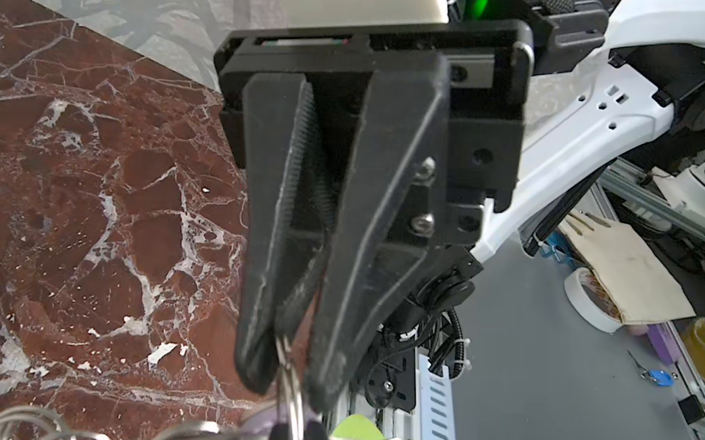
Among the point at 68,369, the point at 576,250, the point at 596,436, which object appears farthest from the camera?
the point at 576,250

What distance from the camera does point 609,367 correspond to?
0.711 metres

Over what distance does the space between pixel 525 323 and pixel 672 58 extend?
380 mm

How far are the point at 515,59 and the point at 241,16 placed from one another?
0.623 m

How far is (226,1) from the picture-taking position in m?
0.659

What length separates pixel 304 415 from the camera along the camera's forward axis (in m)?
0.098

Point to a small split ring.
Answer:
[290,394]

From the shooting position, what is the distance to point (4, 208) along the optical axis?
408 mm

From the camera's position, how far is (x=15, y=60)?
525 mm

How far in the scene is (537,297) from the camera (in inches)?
29.04

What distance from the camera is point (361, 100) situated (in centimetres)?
14.0

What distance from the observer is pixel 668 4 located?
0.978ft

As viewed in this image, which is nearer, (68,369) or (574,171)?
(68,369)

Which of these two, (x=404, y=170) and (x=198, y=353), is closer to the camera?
(x=404, y=170)

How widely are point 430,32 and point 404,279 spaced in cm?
7.1

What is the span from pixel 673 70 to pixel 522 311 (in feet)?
1.236

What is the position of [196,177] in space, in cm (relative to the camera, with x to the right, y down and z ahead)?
(-19.3, -5.0, 55.6)

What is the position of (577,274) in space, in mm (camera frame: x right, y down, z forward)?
(338, 75, 775)
